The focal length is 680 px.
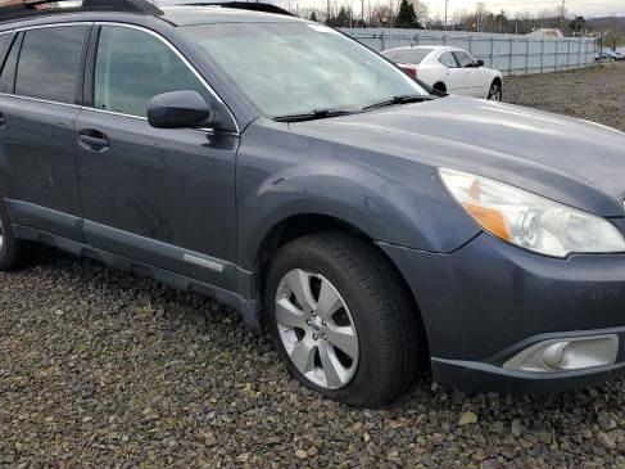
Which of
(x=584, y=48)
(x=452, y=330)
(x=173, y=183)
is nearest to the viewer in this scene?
(x=452, y=330)

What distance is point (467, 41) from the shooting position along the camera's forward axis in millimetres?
27582

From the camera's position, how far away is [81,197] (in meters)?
3.78

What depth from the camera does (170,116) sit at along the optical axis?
2.95 meters

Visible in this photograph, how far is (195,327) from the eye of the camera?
12.3 feet

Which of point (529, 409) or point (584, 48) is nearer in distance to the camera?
point (529, 409)

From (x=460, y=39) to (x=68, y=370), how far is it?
26.3 meters

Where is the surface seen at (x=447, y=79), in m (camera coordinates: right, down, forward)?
(2.91, -3.36, 14.64)

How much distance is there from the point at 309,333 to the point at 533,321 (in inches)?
38.5

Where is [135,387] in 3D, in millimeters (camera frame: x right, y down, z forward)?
(-826, 711, 3178)

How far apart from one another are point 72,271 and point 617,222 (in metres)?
3.55

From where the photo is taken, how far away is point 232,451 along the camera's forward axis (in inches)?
106

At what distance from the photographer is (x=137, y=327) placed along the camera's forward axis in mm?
3789

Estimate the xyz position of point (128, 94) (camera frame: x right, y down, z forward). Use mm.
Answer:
(-971, -740, 3546)

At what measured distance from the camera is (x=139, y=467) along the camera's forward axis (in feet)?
8.62

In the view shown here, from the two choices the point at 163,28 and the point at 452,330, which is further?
the point at 163,28

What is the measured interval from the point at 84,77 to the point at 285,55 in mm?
1174

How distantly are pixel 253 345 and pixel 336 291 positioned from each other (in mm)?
945

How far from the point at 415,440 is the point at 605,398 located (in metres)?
0.87

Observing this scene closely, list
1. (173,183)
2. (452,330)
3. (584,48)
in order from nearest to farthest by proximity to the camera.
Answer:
(452,330) < (173,183) < (584,48)

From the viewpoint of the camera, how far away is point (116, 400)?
3.08m

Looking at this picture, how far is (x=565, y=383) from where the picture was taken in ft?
8.07

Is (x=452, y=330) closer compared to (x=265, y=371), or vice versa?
(x=452, y=330)
